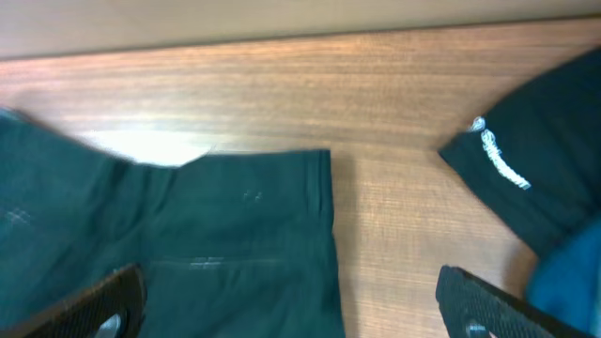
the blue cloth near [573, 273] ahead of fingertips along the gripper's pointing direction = 0.081 meters
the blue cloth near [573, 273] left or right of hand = right
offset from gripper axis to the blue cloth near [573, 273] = 0.181 meters to the right, 0.074 meters down
